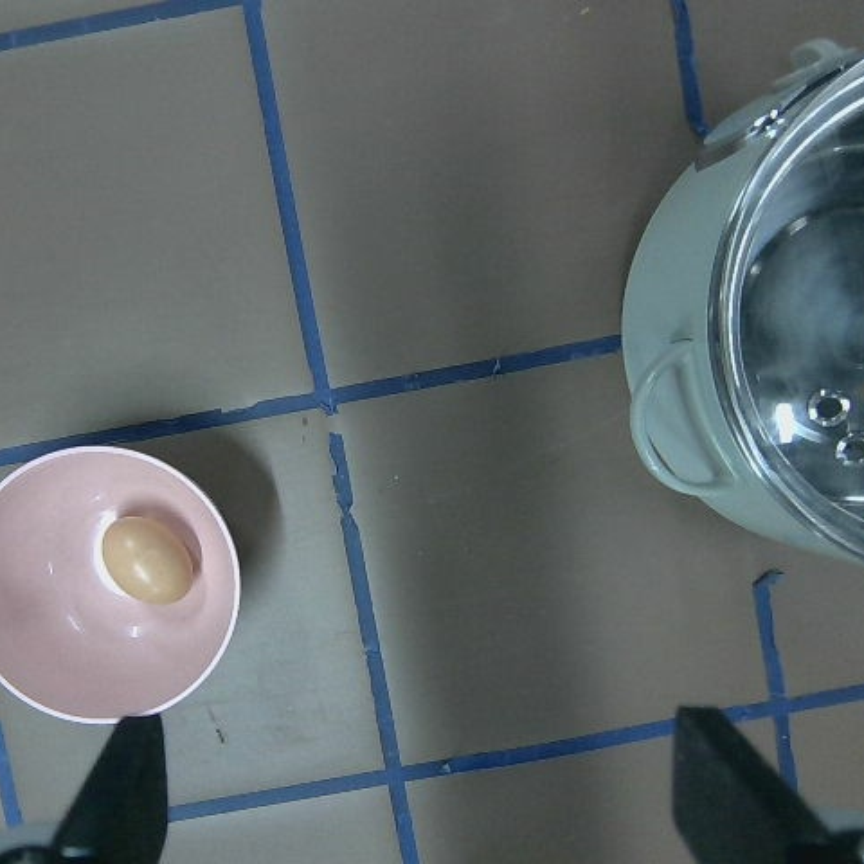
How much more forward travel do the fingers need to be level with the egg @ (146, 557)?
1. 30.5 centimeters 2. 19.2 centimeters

1. 30.5 centimeters

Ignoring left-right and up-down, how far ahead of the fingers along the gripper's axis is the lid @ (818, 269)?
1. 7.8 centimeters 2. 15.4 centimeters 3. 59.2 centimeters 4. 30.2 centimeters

4. 30.2 centimeters

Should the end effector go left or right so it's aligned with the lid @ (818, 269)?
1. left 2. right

2. right

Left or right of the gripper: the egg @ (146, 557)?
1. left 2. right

1. left

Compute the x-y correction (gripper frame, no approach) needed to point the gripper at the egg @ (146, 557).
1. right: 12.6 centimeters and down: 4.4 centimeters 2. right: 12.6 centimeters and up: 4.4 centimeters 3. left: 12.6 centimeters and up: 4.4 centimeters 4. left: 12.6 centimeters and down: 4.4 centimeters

4. left: 12.6 centimeters and down: 4.4 centimeters

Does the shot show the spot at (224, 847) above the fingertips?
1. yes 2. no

2. no

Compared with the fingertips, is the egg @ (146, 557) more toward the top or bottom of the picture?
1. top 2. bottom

1. top

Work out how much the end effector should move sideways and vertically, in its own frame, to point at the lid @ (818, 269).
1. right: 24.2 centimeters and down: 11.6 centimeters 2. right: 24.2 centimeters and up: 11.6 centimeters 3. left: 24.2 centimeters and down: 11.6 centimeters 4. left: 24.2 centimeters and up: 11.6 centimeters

2. right: 24.2 centimeters and up: 11.6 centimeters

